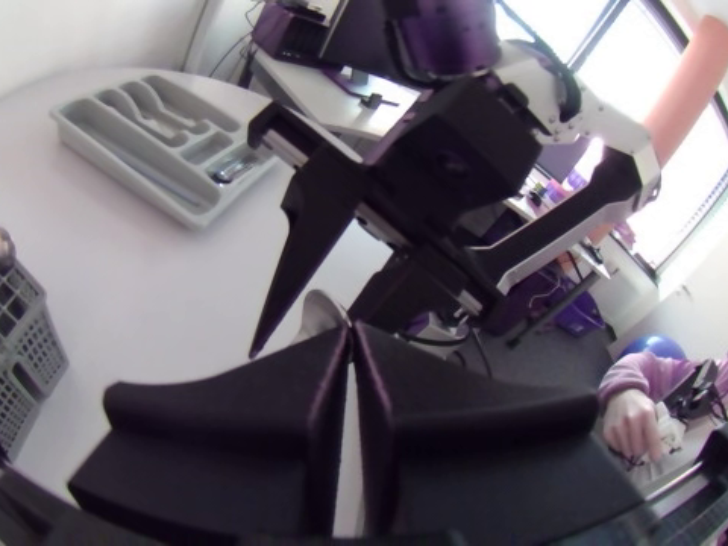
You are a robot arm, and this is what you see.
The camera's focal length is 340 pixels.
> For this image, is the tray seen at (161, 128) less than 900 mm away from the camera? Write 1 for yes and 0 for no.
1
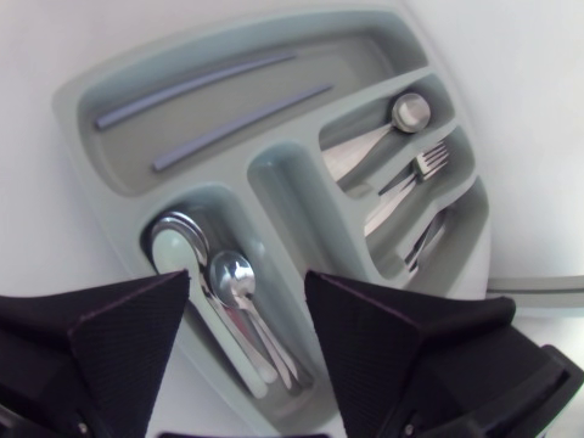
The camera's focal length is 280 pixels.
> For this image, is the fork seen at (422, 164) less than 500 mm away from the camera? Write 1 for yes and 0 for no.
1
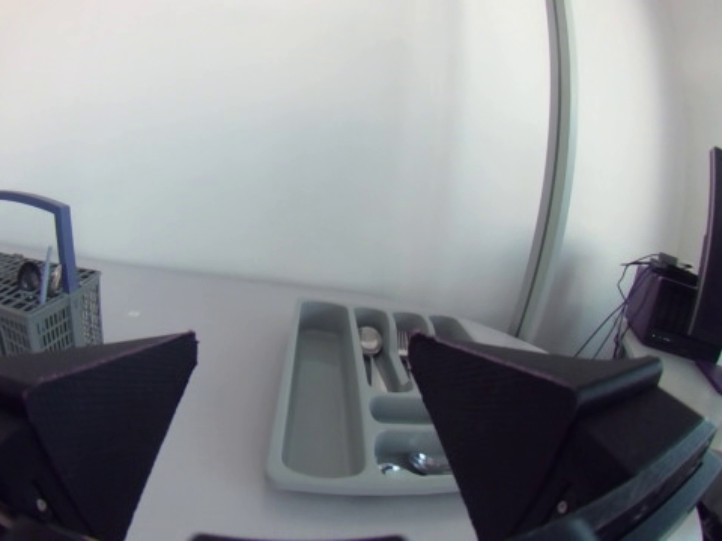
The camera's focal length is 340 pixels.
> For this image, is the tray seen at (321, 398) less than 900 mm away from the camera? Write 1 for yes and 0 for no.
1
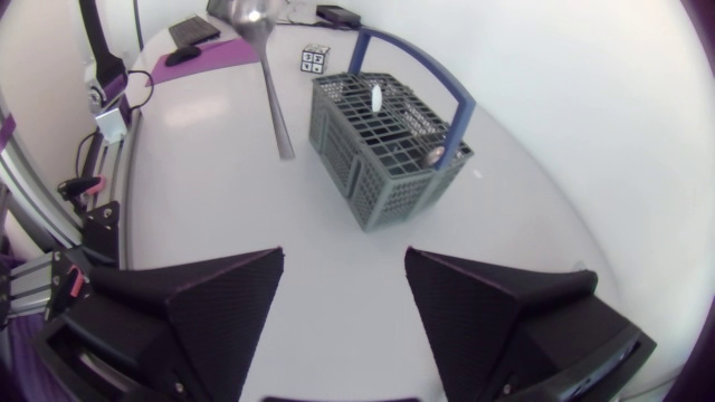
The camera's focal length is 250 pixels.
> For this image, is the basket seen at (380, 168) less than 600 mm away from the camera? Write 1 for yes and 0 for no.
1
